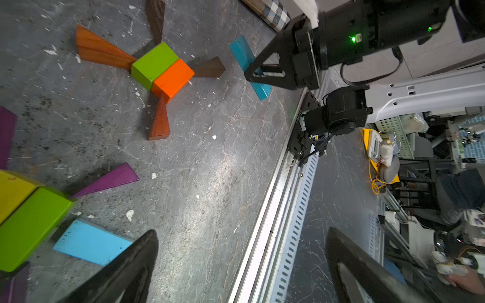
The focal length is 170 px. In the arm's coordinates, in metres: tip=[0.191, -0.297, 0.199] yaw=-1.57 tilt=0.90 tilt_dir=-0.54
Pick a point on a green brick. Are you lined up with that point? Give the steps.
Green brick: pixel (159, 59)
Where the gripper would land if lowered vertically: (171, 212)
Offset right in the picture ≈ -0.045 m
Offset up in the picture ≈ 0.196 m
Picture right, in the arm's axes = (cos(yaw), sin(yaw)) = (cos(-1.57), sin(-1.57)) = (0.001, -1.000)
Picture up, in the arm's axes = (-sin(yaw), cos(yaw)) = (1.000, 0.001)
Move = offset right × picture right + offset up × picture up = -0.045 × (0.001, -1.000) + 0.196 × (1.000, 0.001) = (0.196, 0.045) m
New position = tip + move = (0.191, -0.297) + (0.196, 0.045) = (0.387, -0.252) m
Length of the move = √(0.196² + 0.045²) = 0.201 m
Lined up (within 0.02 m)? 0.201 ≥ 0.02, so no
